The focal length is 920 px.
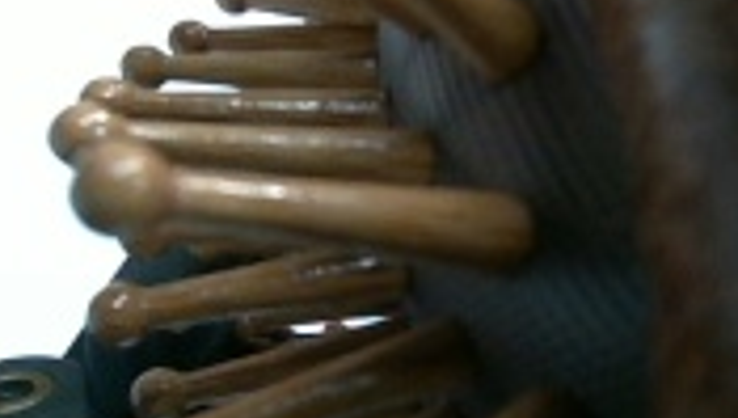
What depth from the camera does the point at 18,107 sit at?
1.142 ft

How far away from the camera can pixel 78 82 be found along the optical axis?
1.236 ft

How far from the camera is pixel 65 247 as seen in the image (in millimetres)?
322

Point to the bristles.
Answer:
(280, 204)

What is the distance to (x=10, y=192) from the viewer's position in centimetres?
32.1

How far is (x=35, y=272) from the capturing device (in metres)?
0.308

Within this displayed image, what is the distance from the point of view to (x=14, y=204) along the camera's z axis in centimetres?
31.9

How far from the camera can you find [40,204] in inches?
12.85
